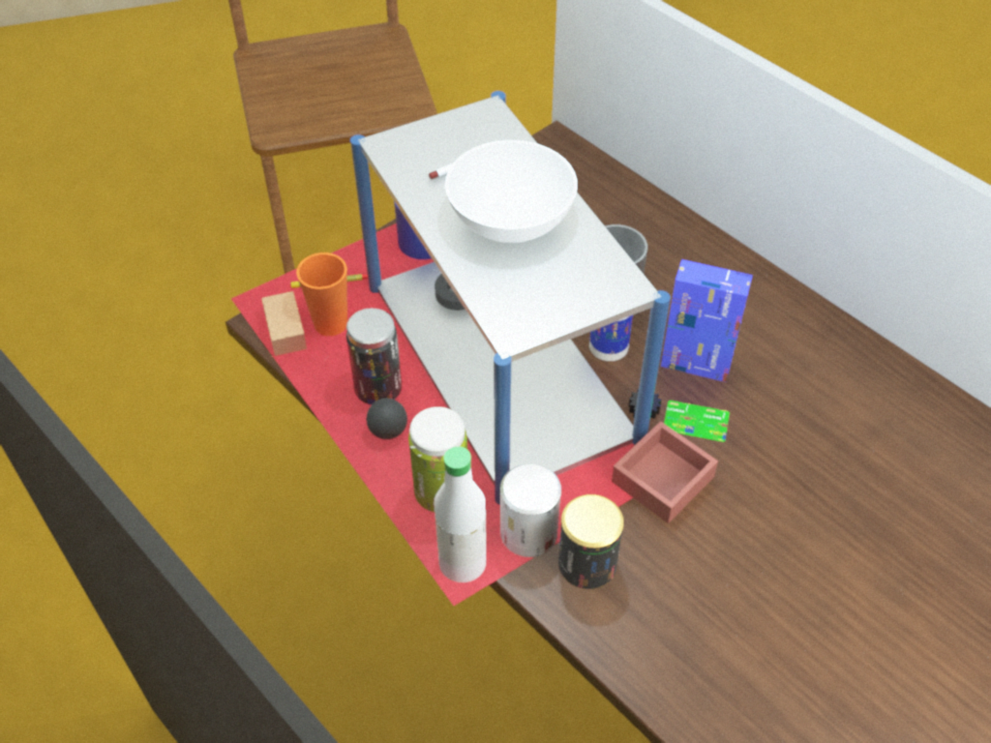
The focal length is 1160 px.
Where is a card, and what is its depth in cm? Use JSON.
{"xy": [697, 421], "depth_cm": 161.2}
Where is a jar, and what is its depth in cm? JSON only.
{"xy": [374, 355], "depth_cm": 154.0}
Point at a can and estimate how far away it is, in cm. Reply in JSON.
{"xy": [589, 541], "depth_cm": 136.5}
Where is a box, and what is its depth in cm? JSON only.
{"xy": [284, 323], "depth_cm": 168.2}
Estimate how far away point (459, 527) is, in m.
1.352
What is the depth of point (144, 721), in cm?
225.7
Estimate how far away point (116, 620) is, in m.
1.712
